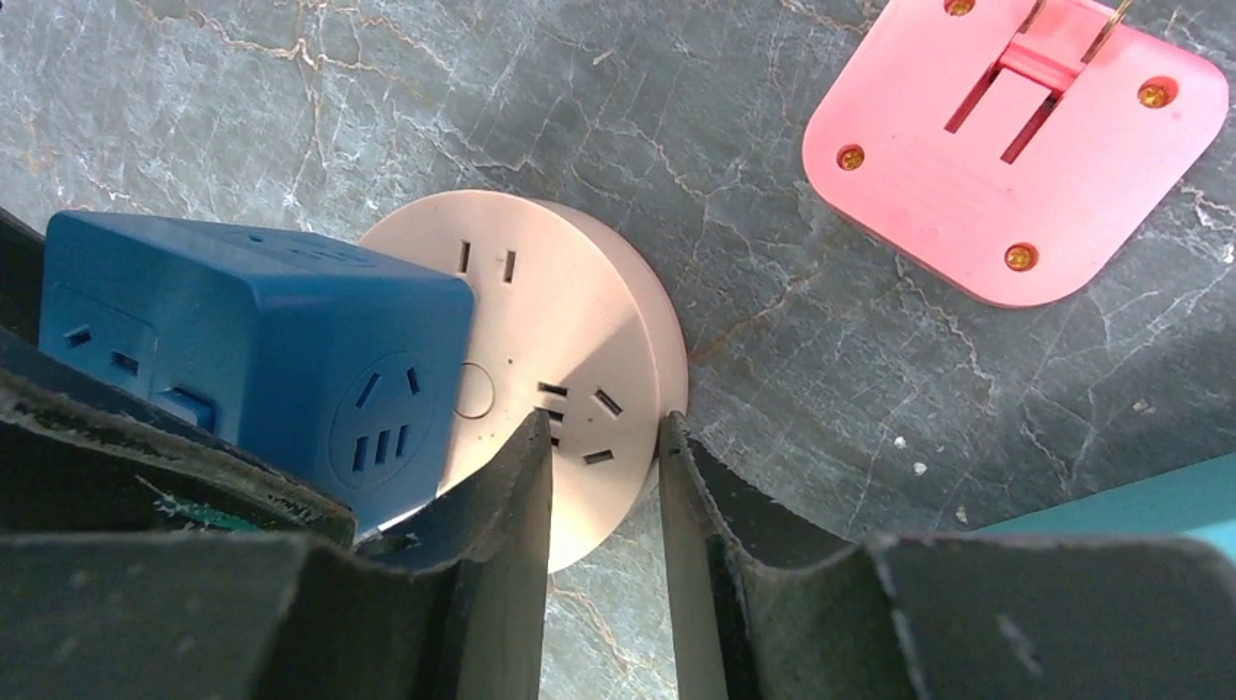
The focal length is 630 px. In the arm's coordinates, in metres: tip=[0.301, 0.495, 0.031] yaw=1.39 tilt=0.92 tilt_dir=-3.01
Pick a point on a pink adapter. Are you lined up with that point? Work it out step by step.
Pink adapter: pixel (1015, 123)
Where the gripper would land, going straight down: (608, 422)
Error right in the image ~ 0.084 m
Error up in the image ~ 0.063 m
Image right, in the arm's axes = (cos(yaw), sin(yaw)) = (cos(1.39), sin(1.39)) = (0.180, 0.984)
Image up, in the arm's axes = (-sin(yaw), cos(yaw)) = (-0.984, 0.180)
Move = error right * image right + error up * image up = 0.084 * (0.180, 0.984) + 0.063 * (-0.984, 0.180) = (-0.047, 0.094) m
Goal = tip + move = (0.301, 0.495) + (-0.047, 0.094) = (0.254, 0.589) m
Length of the move = sqrt((-0.047)**2 + 0.094**2) = 0.105 m
Lined up (within 0.02 m)? 0.105 >= 0.02, so no
